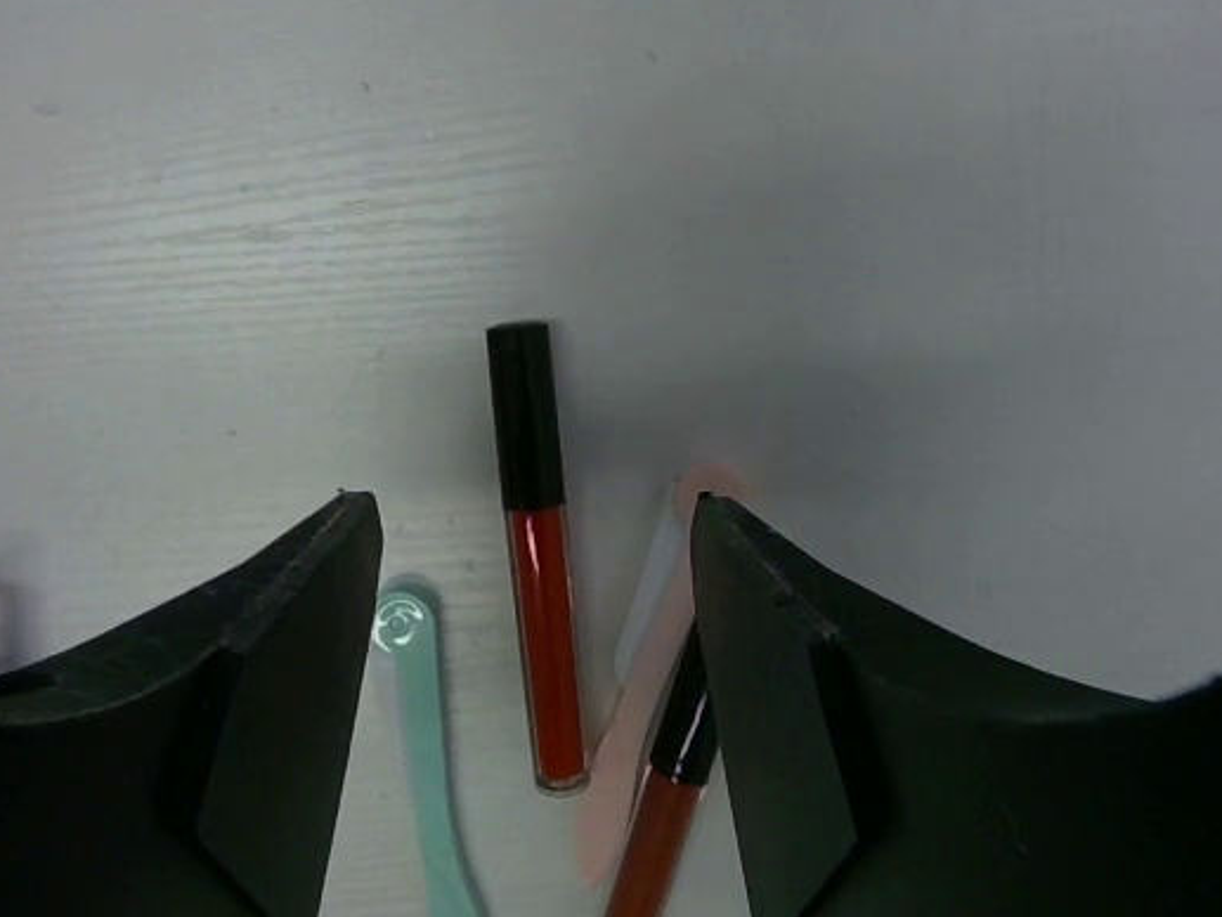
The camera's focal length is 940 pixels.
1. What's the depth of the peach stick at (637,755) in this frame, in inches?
8.3 inches
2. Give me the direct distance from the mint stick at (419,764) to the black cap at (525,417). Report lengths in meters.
0.087 meters
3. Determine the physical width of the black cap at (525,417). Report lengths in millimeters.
13 millimeters
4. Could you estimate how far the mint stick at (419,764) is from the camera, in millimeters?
213 millimeters
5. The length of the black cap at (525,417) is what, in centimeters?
3.8 centimeters
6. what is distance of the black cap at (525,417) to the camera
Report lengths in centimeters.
19.1 centimeters
